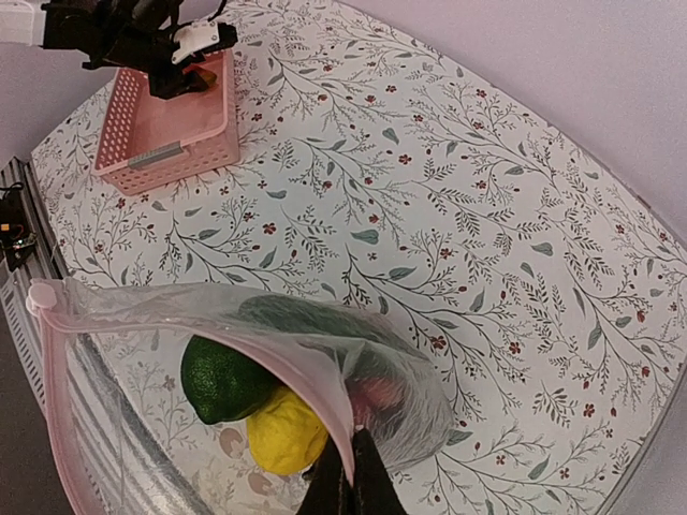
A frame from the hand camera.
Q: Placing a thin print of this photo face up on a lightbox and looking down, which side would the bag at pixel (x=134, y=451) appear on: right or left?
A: left
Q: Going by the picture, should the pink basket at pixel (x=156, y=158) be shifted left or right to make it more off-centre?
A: left
